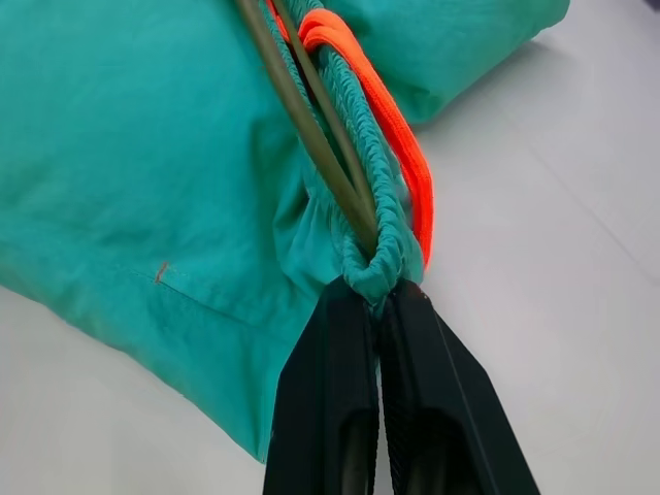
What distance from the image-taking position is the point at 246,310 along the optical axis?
0.529 feet

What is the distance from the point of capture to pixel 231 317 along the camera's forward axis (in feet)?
0.53

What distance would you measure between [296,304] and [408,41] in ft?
0.54

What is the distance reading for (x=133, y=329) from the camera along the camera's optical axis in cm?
16.1

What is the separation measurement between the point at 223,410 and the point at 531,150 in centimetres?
26.3

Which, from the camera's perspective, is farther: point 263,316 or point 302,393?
point 263,316

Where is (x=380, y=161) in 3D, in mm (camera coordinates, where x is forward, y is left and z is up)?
(91, -12, 19)

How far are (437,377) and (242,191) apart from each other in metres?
0.12

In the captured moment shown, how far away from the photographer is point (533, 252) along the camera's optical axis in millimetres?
256

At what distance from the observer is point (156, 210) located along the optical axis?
0.17 m

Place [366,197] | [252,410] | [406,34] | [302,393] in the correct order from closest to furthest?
1. [302,393]
2. [366,197]
3. [252,410]
4. [406,34]

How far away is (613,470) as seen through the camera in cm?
21.1

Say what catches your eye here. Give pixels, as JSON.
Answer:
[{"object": "shorts", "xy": [156, 155]}]

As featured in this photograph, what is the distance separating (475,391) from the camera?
6.6 centimetres

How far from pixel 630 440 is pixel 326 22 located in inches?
10.09

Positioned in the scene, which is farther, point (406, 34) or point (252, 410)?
point (406, 34)

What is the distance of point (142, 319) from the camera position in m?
0.16

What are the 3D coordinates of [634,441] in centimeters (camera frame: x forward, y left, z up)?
(21.9, -16.5, -10.4)
